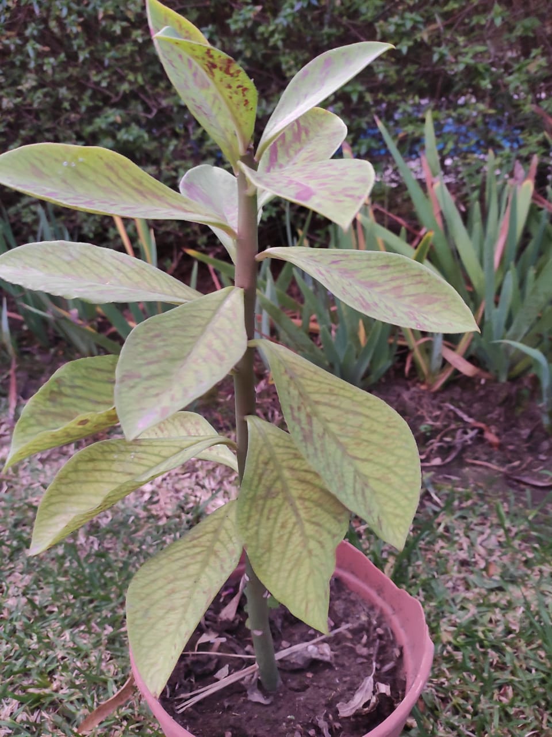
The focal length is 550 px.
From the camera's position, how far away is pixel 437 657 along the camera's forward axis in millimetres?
892

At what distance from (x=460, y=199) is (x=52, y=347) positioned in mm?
1465

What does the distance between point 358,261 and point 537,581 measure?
32.3 inches

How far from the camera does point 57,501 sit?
0.49 metres

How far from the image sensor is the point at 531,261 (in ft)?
4.61

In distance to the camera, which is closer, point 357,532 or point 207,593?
point 207,593

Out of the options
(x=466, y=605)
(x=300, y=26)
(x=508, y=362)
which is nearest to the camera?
(x=466, y=605)

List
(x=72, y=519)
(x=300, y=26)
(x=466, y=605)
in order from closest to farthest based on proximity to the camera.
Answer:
(x=72, y=519) < (x=466, y=605) < (x=300, y=26)

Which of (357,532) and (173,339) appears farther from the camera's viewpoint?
(357,532)

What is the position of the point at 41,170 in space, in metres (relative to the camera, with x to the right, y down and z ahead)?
(-0.18, -0.15, 0.42)

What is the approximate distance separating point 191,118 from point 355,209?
6.26 ft

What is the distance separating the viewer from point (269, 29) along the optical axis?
5.93ft

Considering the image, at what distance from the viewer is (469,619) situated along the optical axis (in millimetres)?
941

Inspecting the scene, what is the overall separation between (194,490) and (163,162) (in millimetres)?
1284

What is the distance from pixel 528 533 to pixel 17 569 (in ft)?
3.32

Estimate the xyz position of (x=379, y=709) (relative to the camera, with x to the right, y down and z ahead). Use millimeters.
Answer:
(126, 412, 668)

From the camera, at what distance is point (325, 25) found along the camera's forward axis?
1.84 m

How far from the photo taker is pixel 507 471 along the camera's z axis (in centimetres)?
124

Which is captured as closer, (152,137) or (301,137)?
(301,137)

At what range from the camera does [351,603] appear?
2.67ft

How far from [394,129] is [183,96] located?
67.7 inches

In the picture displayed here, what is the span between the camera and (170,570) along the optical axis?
54cm

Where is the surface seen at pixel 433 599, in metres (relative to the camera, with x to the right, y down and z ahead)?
(0.28, 0.41, 0.98)
